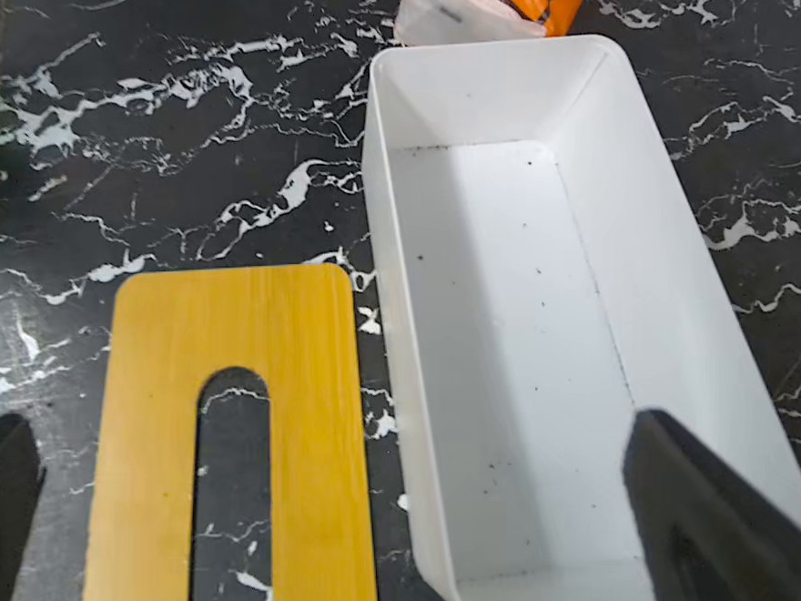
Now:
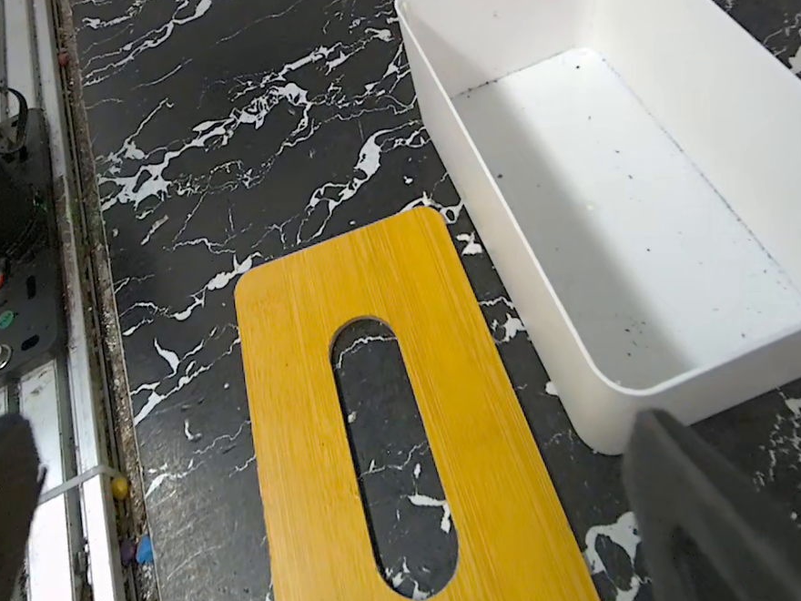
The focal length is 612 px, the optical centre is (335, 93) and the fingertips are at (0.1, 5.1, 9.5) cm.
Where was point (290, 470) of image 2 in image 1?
[126, 512]
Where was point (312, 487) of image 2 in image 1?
[143, 537]
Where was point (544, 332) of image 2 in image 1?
[413, 440]
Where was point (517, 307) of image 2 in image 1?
[396, 405]
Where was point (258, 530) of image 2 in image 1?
[77, 563]
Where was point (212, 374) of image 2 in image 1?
[70, 378]
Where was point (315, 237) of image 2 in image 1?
[217, 258]
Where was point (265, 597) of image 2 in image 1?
out of view
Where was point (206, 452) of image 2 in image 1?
[44, 463]
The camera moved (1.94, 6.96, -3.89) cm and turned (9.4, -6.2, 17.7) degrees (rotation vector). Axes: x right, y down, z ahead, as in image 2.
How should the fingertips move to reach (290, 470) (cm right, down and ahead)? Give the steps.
Match in image 1: (126, 512)
Lens distortion: small
Without the rotation = (126, 512) rotated by (-9.4, 6.2, -17.7) degrees = (341, 709)
Parallax in y = 709 - 470 = 239 px
Pixels from centre = 709 - 93 = 616 px
Depth = (focal length * move down - pixels from centre * move ahead) / parallax = (612 * 6.96 - 616 * (-3.89)) / 239 = (4259.52 - (-2396.24)) / 239 = 6655.76 / 239 = 27.8 cm
Right of the camera ~ -2.0 cm
Down from the camera ~ 15.9 cm
From the fingertips = (right, down, depth) - fingertips = (-2.0, 15.9, 27.8) - (0.1, 5.1, 9.5) = (-2.1, 10.8, 18.3) cm
Would the fingertips close on that exact spot? no
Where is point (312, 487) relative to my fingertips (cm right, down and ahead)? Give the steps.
Match in image 1: (143, 537)
Lens distortion: small
Without the rotation = (143, 537) rotated by (-9.4, 6.2, -17.7) degrees = (367, 736)
Parallax in y = 736 - 487 = 249 px
Pixels from centre = 736 - 93 = 643 px
Depth = (focal length * move down - pixels from centre * move ahead) / parallax = (612 * 6.96 - 643 * (-3.89)) / 249 = (4259.52 - (-2501.27)) / 249 = 6760.79 / 249 = 27.2 cm
Right of the camera ~ -1.0 cm
Down from the camera ~ 16.4 cm
From the fingertips = (right, down, depth) - fingertips = (-1.0, 16.4, 27.2) - (0.1, 5.1, 9.5) = (-1.1, 11.3, 17.7) cm
Would the fingertips close on that exact spot? no
